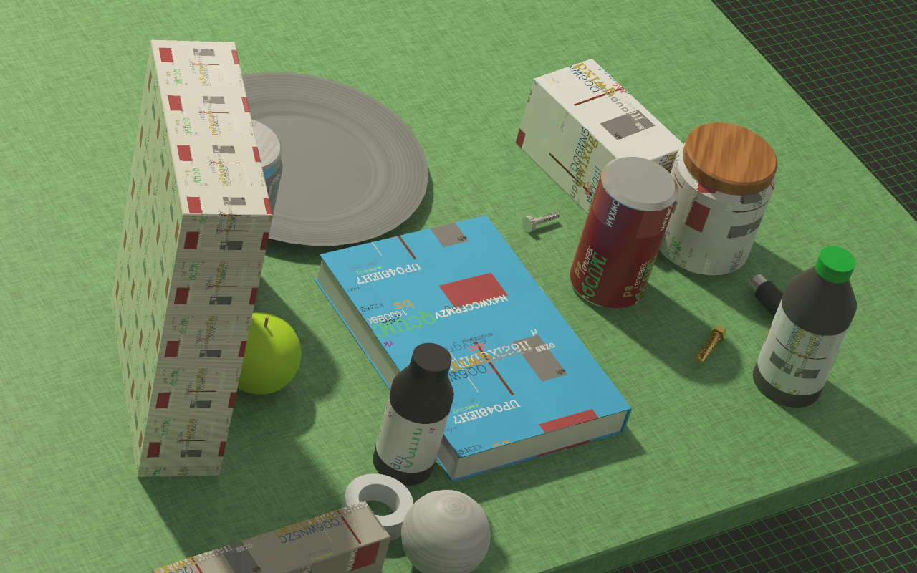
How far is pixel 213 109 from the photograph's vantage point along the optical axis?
1847 millimetres

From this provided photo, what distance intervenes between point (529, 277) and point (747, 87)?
0.414 meters

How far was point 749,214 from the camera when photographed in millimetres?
2194

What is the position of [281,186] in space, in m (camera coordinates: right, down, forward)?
(-0.152, -0.086, 2.209)

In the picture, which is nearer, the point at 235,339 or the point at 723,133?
the point at 235,339

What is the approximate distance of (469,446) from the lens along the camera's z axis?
6.546ft

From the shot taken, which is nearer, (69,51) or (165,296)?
(165,296)

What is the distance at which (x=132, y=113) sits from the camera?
2245mm

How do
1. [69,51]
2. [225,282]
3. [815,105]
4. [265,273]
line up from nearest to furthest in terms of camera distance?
1. [225,282]
2. [265,273]
3. [69,51]
4. [815,105]

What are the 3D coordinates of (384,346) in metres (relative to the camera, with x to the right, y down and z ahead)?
(-0.059, 0.048, 2.056)

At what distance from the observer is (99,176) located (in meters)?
2.178

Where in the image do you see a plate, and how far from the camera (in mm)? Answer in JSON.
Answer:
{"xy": [337, 160], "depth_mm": 2249}

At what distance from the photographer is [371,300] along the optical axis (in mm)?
2092

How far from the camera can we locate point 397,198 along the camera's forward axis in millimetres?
2216

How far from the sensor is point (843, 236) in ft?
7.612

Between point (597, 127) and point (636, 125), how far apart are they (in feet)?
0.124

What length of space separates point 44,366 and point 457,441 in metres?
0.327

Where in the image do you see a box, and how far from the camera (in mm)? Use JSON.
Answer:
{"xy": [589, 128], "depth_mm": 2235}

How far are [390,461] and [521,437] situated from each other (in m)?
0.108
